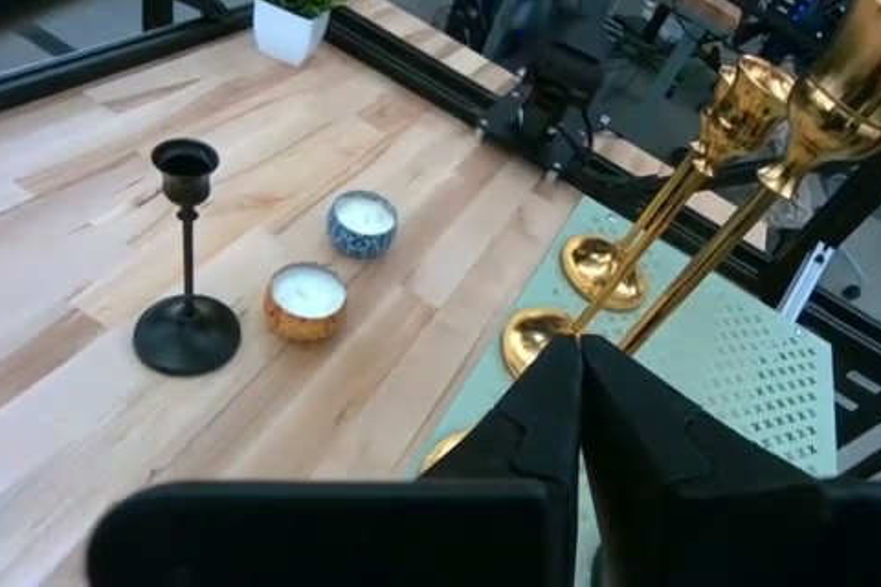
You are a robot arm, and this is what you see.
Which way should a virtual pan shift the view, right or left, so that the candle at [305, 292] drifts toward the edge?
[A] right
[B] left
[A] right
If this photo were rotated 360 degrees, which side would the candle be on, right or left?
[A] right
[B] left
[B] left
